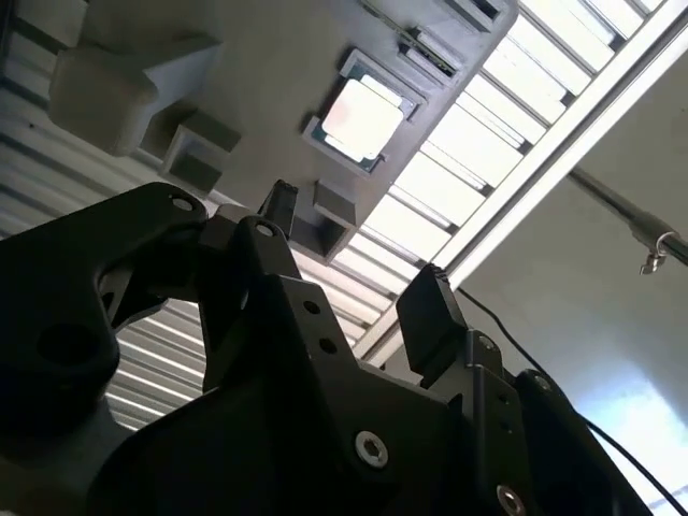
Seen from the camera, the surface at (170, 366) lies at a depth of 41.3 centimeters.
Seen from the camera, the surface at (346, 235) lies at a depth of 28.8 centimeters.
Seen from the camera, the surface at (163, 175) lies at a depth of 26.5 centimeters.
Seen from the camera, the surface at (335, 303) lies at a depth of 37.4 centimeters.
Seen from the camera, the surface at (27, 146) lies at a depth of 29.7 centimeters.
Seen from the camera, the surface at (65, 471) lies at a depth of 5.4 centimeters.
